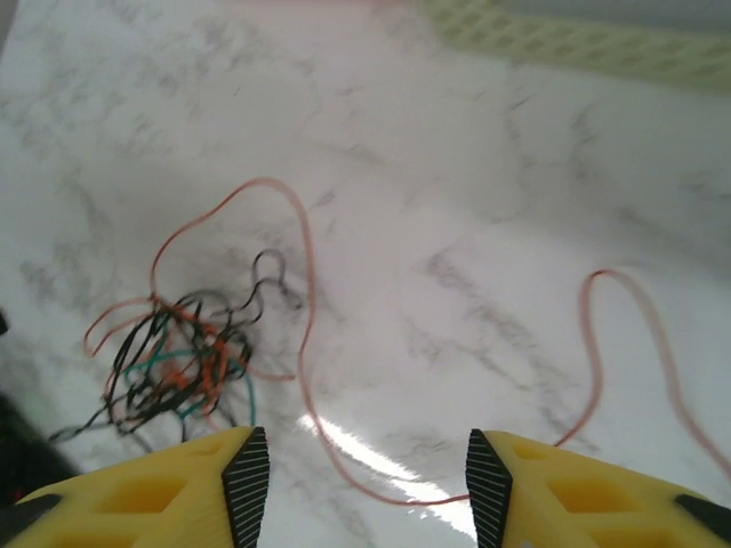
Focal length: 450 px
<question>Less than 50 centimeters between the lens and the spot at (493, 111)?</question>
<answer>Yep.</answer>
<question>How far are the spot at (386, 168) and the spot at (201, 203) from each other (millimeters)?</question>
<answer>149 millimeters.</answer>
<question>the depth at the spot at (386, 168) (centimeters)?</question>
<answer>27.2 centimeters.</answer>
